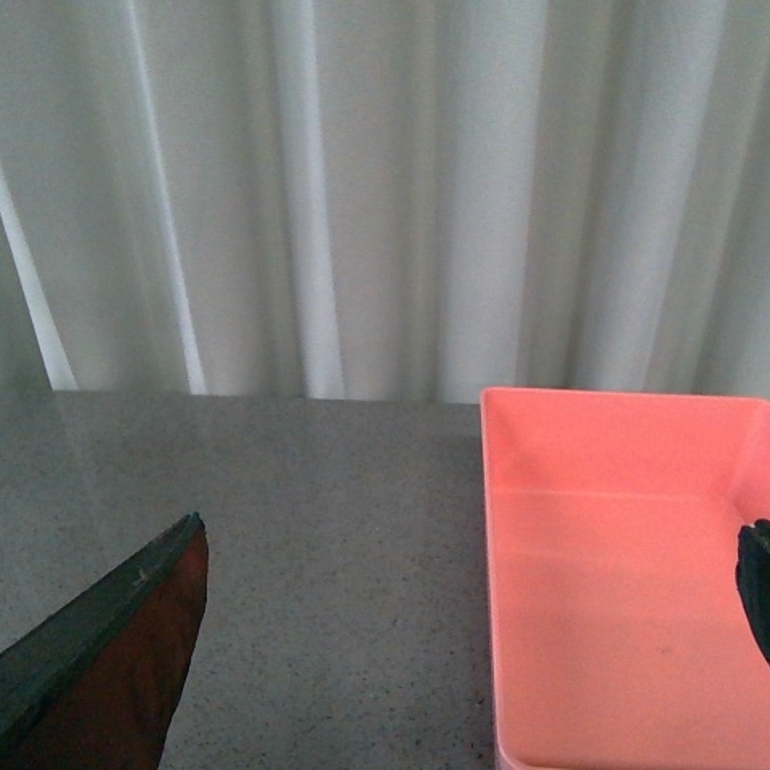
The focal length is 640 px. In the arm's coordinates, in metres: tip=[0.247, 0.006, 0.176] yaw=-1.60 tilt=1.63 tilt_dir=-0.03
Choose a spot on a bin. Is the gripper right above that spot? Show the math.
Bin: at (650, 595)
Going straight down, the gripper lands: below the image
Offset right in the image: about 0.163 m
Offset up in the image: about 0.272 m
Image right, in the arm's axes = (cos(yaw), sin(yaw)) = (cos(-1.60), sin(-1.60)) = (-0.029, -1.000)
Image up, in the arm's axes = (-sin(yaw), cos(yaw)) = (1.000, -0.029)
Move = offset right * image right + offset up * image up = 0.163 * (-0.029, -1.000) + 0.272 * (1.000, -0.029) = (0.267, -0.171) m
Target = tip + move = (0.247, 0.006) + (0.267, -0.171) = (0.514, -0.165) m
Length of the move = sqrt(0.267^2 + (-0.171)^2) = 0.317 m
Lined up (within 0.02 m)? 0.317 >= 0.02, so no
